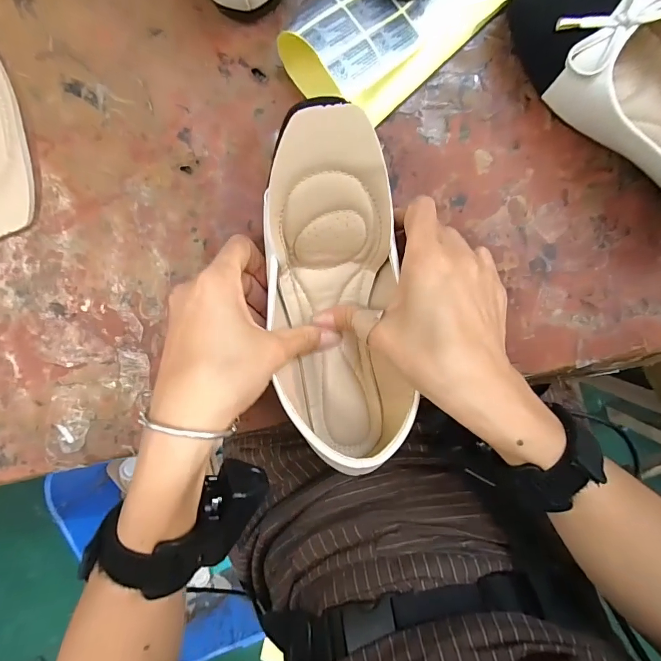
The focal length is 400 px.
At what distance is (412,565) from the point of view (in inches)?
11.38

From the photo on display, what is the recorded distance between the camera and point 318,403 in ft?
0.936

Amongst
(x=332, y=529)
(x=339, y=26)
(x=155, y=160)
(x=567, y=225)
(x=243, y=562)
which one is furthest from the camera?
(x=243, y=562)

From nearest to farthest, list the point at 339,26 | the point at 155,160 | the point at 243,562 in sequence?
the point at 339,26
the point at 155,160
the point at 243,562

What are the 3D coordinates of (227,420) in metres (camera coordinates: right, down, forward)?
(-0.054, 0.047, 0.208)

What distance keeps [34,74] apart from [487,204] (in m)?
0.318

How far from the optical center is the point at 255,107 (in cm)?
26.8

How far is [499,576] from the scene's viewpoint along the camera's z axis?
0.291 metres

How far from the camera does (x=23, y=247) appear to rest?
0.272 meters

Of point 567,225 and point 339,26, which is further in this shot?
point 567,225

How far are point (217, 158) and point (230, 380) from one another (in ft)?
0.520

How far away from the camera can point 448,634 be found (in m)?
0.253

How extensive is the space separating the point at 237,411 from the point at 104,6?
273 mm

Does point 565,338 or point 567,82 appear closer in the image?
point 567,82

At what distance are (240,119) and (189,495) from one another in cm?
23.9

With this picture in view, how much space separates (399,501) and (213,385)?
20.4 cm

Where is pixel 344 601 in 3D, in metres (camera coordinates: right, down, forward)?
(0.010, 0.199, 0.294)

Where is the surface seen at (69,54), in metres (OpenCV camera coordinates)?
(-0.169, -0.179, 0.256)

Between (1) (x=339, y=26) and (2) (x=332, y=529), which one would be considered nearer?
(1) (x=339, y=26)

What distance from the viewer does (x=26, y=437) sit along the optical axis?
0.954 feet

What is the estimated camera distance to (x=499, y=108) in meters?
0.279

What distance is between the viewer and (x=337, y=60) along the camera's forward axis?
0.773 feet

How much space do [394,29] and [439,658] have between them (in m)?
0.394
